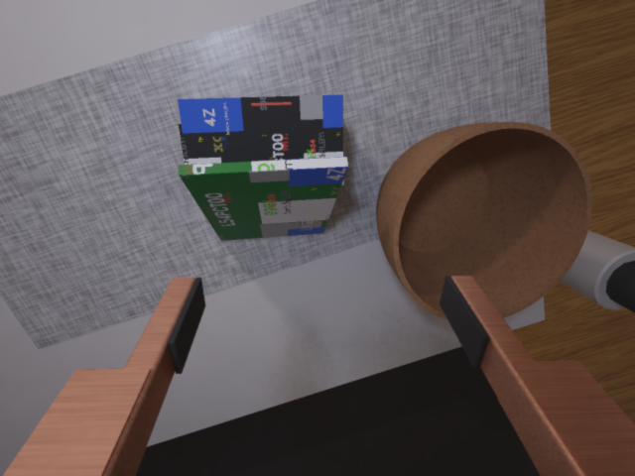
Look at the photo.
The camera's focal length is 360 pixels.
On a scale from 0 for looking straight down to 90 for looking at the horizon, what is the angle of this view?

around 21 degrees

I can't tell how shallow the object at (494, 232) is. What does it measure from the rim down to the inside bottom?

around 11.9 centimetres

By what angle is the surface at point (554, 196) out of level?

around 85 degrees

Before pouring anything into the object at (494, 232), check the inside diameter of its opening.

around 17.4 centimetres

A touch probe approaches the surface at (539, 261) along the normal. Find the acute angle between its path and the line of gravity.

around 87 degrees

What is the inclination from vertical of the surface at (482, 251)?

around 17 degrees

